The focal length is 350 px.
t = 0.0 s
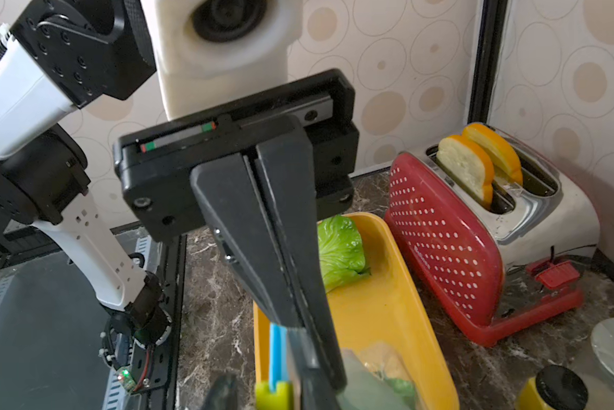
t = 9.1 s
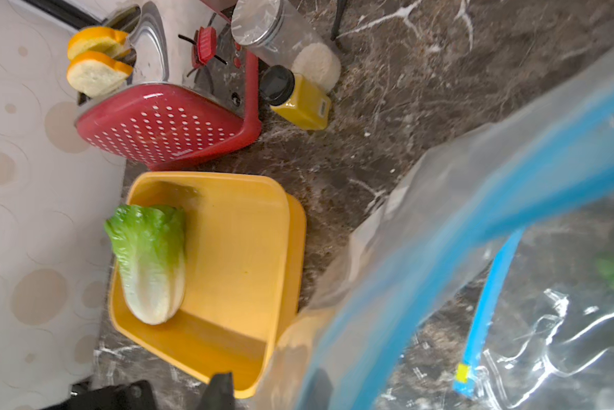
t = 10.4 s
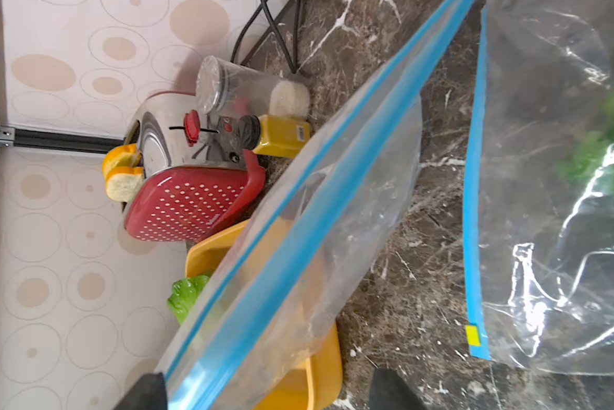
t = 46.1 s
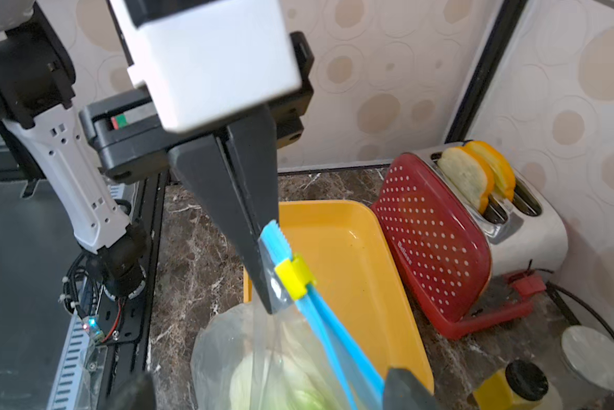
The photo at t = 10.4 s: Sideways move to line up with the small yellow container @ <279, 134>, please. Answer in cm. right: 1.3
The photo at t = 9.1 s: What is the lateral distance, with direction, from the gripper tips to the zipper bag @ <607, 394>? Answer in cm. right: 23.7
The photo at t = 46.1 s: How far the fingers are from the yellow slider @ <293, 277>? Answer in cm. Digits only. 4.4
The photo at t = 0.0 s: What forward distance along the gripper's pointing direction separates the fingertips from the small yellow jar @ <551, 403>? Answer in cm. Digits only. 17.9
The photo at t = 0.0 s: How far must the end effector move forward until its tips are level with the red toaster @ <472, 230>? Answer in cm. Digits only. 30.9
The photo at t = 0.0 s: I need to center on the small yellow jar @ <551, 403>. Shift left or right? right
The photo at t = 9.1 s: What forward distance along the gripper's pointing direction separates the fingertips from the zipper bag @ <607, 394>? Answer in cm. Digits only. 9.9
